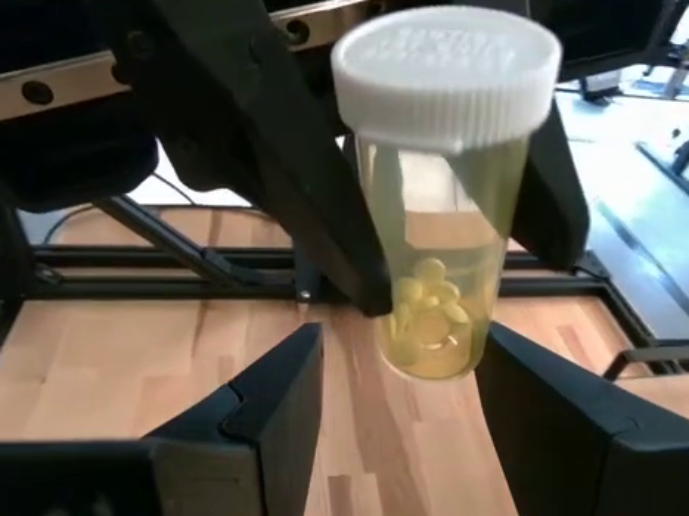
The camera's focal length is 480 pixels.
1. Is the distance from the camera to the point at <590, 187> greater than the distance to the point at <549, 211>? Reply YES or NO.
YES.
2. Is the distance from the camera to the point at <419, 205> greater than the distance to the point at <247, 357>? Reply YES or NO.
NO.
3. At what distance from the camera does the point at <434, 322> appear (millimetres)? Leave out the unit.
90
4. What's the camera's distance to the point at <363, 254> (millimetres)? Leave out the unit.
81
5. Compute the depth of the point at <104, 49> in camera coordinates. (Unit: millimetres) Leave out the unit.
97
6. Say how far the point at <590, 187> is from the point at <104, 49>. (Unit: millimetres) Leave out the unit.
2912
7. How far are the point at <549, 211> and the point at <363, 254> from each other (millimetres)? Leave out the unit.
36
